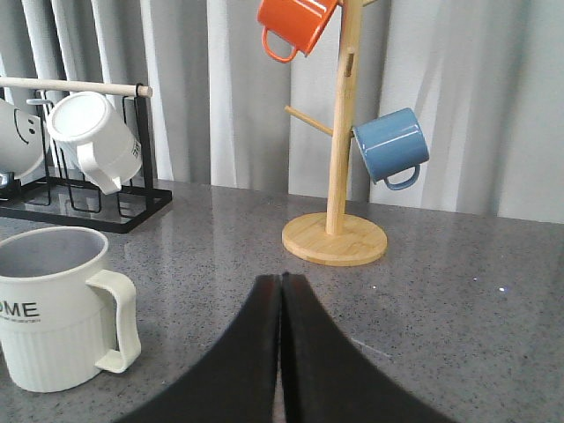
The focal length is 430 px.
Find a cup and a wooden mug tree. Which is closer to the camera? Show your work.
Cup: pixel (59, 321), depth ≈ 29.8 cm
Wooden mug tree: pixel (331, 238), depth ≈ 54.1 cm
Depths: 29.8 < 54.1
Answer: cup
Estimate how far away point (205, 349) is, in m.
0.366
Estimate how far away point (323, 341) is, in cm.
8.1
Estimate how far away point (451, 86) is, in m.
0.599
